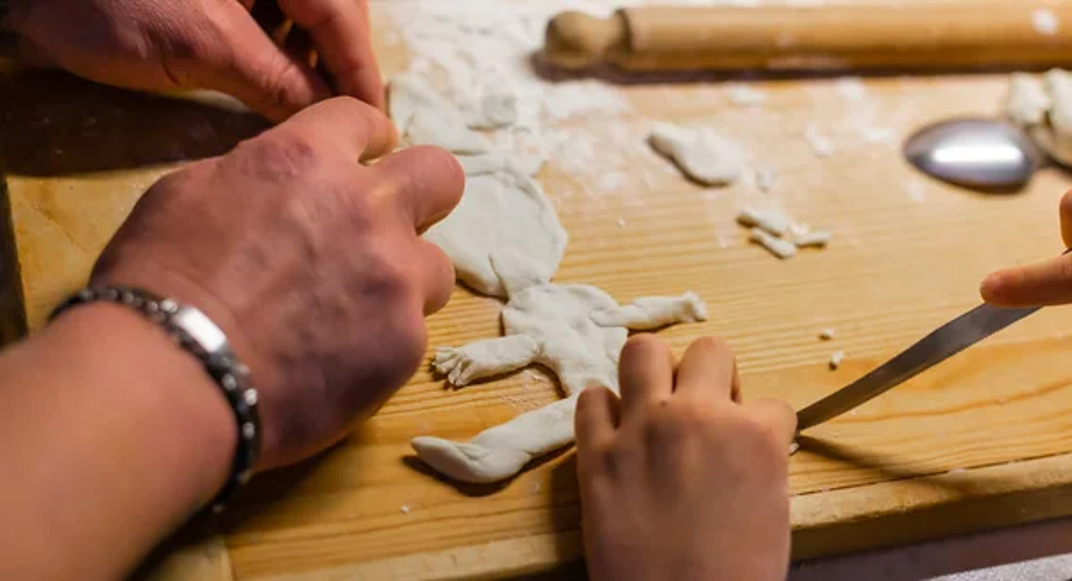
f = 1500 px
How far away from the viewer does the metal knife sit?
50.5cm.

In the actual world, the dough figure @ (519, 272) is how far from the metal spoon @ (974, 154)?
21.1cm.

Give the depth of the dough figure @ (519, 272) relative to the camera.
55.5cm.

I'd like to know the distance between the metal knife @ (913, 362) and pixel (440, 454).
16.2cm.

